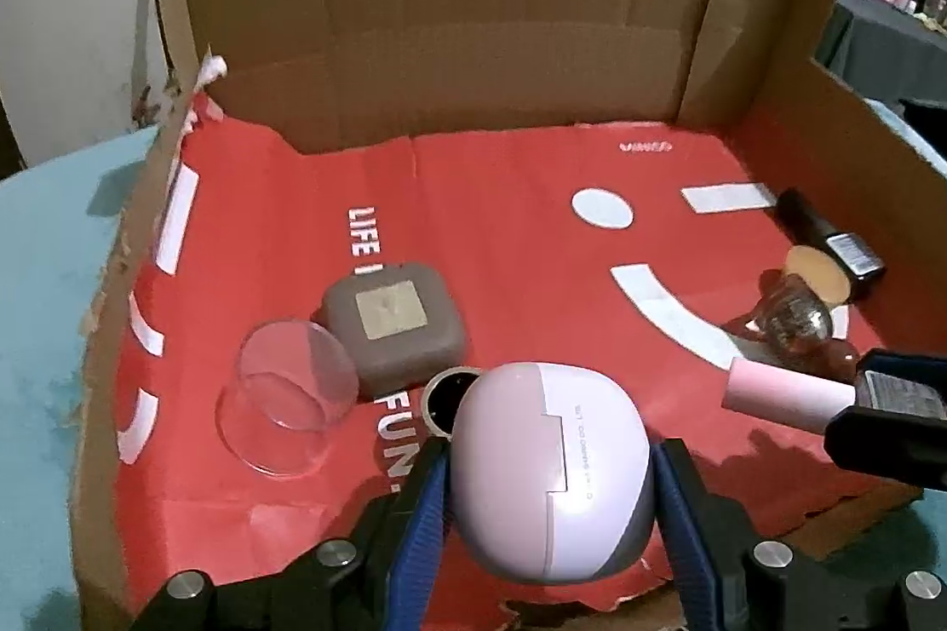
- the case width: 42 mm
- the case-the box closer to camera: The case
